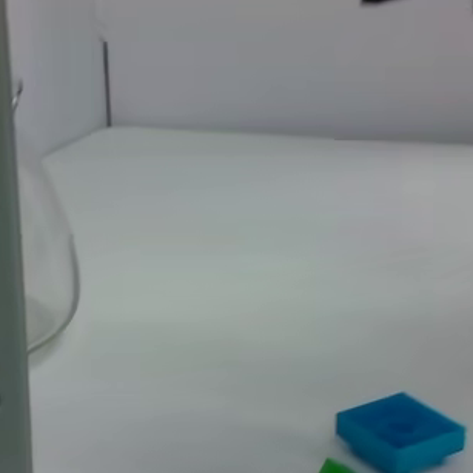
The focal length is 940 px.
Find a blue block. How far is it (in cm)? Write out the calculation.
Location: (402, 436)
Opposite edges: (354, 450), (449, 419)
Apparent span = sqrt((449 - 354)^2 + (450 - 419)^2) = 100 px
Physical span ≈ 3.5 cm
Depth = focal length * physical span / apparent span = 940 * 3.5 / 100 = 32.9 cm
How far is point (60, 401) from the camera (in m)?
0.384
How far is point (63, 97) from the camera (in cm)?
78.1
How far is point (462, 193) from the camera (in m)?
0.624
